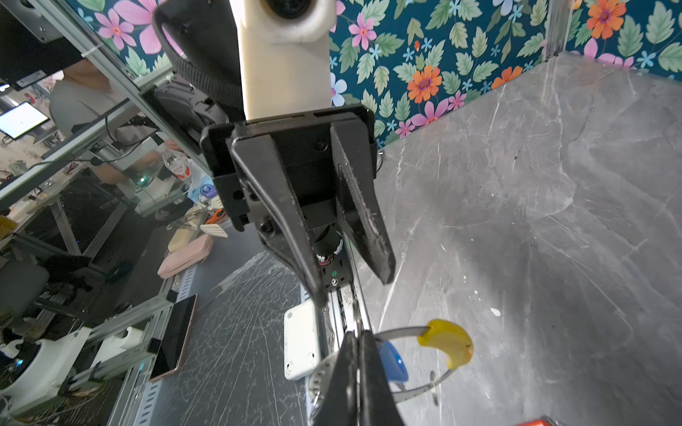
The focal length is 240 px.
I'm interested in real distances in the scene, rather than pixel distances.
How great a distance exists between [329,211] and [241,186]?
0.056 m

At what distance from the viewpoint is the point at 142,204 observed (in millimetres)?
1076

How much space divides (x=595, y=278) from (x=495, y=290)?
0.414 ft

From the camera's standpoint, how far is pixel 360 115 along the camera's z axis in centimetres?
15.5

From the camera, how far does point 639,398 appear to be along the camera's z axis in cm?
25.5

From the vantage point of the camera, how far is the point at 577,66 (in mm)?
607

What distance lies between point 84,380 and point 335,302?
63.7cm

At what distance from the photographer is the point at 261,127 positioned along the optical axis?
12.4cm

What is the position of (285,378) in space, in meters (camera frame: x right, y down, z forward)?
(-0.123, 0.277, 0.408)

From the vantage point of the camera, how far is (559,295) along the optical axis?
33.6 cm

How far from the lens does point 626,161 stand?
41.2 centimetres

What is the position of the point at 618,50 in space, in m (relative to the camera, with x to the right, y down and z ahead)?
(0.609, -0.342, 0.557)

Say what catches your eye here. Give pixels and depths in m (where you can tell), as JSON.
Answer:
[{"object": "keyring", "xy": [396, 330]}, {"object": "white box", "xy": [300, 343], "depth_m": 0.405}]

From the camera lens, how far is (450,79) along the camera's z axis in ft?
2.324

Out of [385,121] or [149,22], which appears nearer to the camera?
[149,22]

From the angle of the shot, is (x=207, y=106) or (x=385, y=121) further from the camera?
(x=385, y=121)

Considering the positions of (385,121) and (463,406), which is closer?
(463,406)

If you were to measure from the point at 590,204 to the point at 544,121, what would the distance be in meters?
0.230
